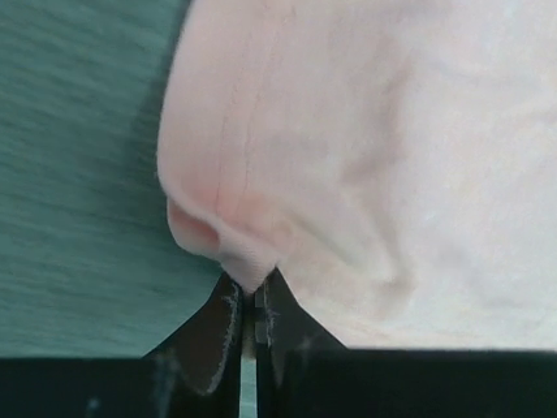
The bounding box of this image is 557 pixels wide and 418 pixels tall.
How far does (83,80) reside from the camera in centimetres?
11.9

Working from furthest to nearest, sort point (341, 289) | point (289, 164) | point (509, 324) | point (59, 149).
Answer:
point (509, 324)
point (341, 289)
point (289, 164)
point (59, 149)

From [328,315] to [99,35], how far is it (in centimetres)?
10.6

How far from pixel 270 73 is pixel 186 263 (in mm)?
57

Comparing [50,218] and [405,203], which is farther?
[405,203]

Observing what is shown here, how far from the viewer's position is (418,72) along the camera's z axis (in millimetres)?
146

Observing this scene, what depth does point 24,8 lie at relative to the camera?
0.111 meters

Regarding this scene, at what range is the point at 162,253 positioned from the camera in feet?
0.462

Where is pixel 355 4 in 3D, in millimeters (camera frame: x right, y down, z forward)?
(20, -53, 133)

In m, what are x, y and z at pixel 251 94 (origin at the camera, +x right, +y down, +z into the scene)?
(-0.007, -0.030, 0.134)

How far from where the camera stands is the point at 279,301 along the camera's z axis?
0.113 metres

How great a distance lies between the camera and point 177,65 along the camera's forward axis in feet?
0.411

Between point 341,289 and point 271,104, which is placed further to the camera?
point 341,289

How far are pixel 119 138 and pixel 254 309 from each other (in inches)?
2.15

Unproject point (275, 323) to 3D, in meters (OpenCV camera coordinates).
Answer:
(-0.001, 0.022, 0.099)

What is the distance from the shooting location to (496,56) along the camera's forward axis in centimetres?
15.2

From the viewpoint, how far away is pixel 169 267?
143 mm

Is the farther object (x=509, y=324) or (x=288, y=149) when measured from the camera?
(x=509, y=324)

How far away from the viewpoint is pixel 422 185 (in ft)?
0.522

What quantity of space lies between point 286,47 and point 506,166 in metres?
0.084

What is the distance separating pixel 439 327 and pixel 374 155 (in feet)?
0.239

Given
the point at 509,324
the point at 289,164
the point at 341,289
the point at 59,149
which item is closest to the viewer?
the point at 59,149
